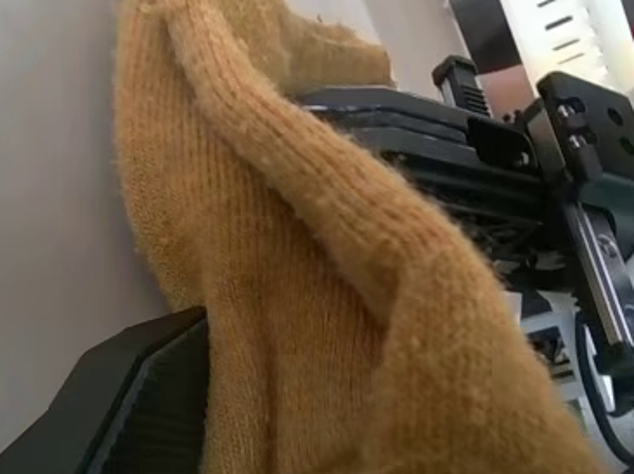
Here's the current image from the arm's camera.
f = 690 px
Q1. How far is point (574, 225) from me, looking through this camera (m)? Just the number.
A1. 0.157

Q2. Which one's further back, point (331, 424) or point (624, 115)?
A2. point (624, 115)

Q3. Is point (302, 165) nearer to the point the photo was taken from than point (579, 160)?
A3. Yep.

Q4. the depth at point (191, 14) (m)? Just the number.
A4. 0.104

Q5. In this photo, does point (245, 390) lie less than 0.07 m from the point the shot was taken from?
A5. Nope.

